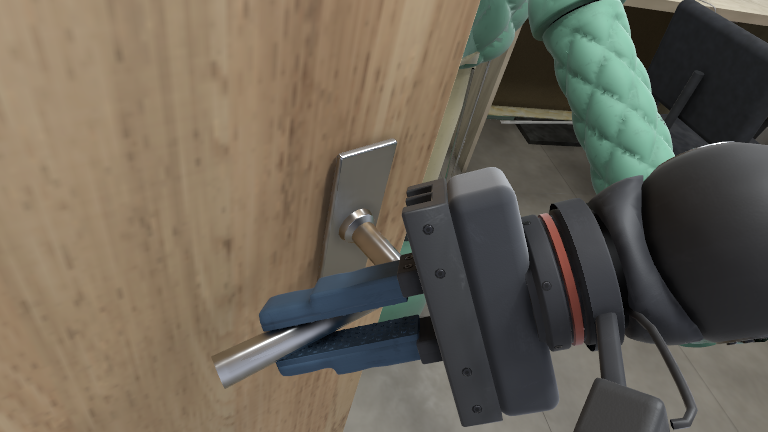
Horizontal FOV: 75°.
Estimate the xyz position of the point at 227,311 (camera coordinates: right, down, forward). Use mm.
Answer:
(-96, 58, 305)

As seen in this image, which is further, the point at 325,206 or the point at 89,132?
the point at 325,206

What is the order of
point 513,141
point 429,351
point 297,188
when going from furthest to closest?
point 513,141
point 297,188
point 429,351

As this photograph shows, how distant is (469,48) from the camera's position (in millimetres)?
964

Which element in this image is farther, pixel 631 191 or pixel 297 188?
pixel 297 188

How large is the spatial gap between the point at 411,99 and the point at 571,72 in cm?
49.6

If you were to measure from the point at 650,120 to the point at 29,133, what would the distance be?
67.7 centimetres

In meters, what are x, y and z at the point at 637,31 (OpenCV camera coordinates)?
(1.276, -0.928, 2.510)

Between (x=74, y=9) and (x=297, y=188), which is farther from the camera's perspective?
(x=297, y=188)

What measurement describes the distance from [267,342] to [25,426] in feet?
0.452

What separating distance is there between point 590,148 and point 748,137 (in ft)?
3.236

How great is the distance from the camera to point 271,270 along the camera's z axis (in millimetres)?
307

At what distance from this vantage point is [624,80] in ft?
2.139

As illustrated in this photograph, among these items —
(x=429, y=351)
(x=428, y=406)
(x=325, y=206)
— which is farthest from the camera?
(x=428, y=406)

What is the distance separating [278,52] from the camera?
0.209 m

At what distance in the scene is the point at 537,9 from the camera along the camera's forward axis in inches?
27.84

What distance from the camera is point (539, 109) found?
2.724 m

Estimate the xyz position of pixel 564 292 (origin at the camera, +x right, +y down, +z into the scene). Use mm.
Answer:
(75, 32, 206)

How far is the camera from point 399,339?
0.242 metres

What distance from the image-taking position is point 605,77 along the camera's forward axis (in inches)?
25.93

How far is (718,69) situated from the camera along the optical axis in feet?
4.556

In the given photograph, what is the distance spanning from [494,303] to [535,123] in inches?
98.84

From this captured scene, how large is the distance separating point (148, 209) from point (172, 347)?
4.40 inches
